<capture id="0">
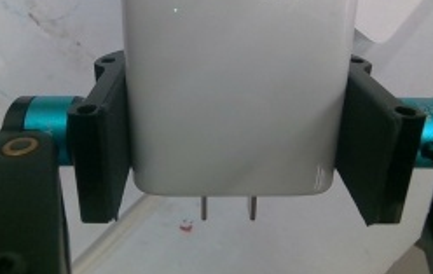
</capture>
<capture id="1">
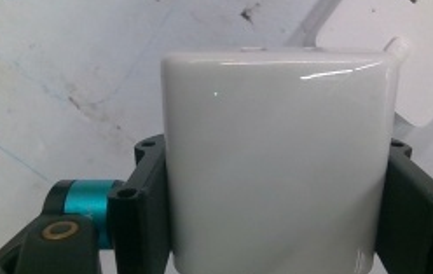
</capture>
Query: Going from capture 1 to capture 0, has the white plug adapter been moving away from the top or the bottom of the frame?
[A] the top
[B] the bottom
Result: [B]
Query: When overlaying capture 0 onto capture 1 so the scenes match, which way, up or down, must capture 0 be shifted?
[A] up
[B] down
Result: [B]
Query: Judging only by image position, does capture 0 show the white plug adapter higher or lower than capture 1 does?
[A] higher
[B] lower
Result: [A]
